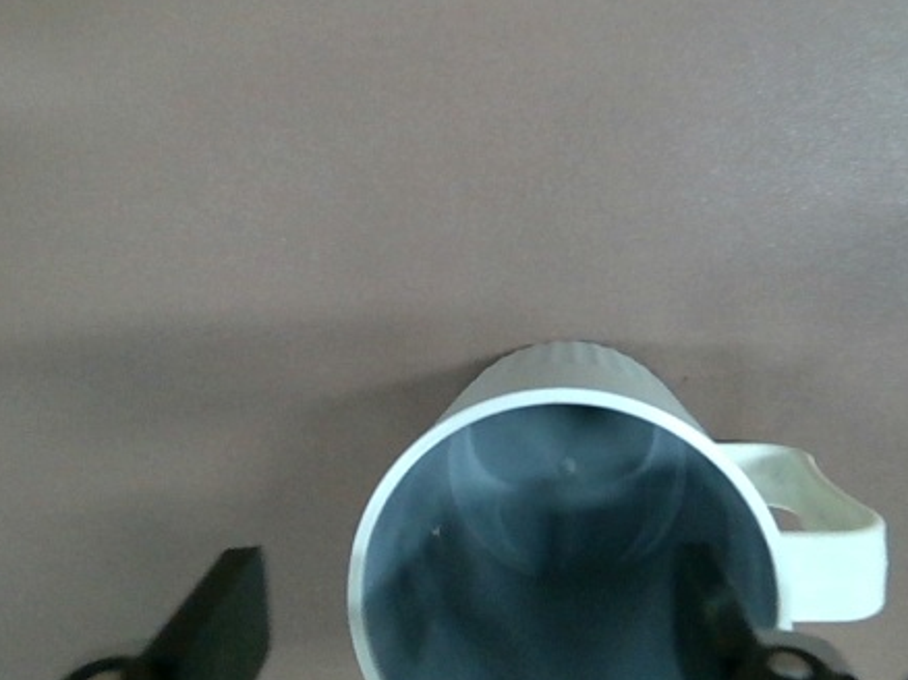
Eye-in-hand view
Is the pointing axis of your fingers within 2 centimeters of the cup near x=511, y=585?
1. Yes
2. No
2
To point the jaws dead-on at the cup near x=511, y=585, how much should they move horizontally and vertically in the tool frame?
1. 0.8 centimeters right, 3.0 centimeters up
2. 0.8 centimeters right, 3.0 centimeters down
2
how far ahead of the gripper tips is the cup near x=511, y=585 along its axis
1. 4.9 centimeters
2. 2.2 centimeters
1
